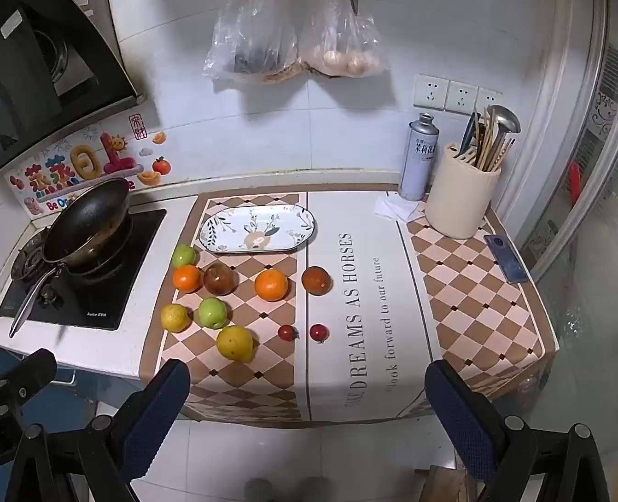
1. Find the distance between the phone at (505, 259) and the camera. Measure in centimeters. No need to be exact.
60cm
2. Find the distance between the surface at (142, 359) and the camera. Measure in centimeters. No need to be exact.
47cm
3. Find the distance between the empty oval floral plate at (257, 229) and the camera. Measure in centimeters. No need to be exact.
70cm
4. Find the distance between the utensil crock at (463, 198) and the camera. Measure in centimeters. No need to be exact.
58cm
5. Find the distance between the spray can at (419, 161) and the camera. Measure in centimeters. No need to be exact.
67cm
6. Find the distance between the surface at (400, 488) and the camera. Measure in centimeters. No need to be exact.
82cm
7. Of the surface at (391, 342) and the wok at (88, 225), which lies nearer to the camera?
The surface at (391, 342)
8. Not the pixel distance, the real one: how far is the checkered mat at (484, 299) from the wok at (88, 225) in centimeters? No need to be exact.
108cm
